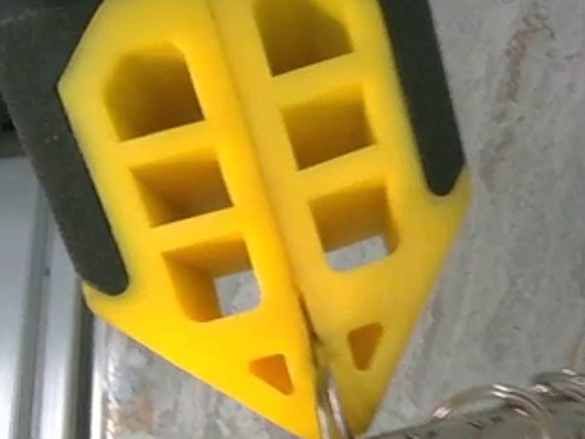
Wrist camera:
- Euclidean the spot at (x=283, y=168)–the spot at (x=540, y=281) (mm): 226
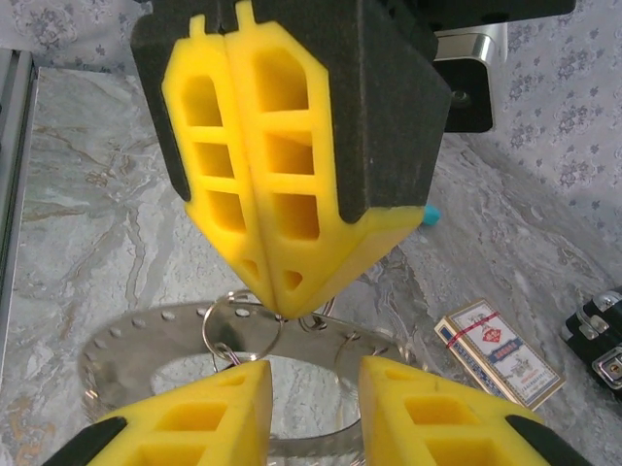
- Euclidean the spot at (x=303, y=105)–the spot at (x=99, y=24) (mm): 571
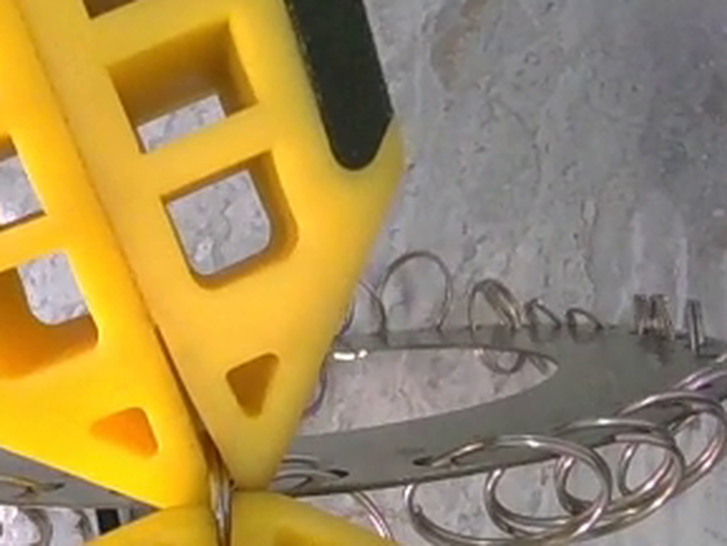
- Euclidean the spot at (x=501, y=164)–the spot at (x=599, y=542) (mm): 92
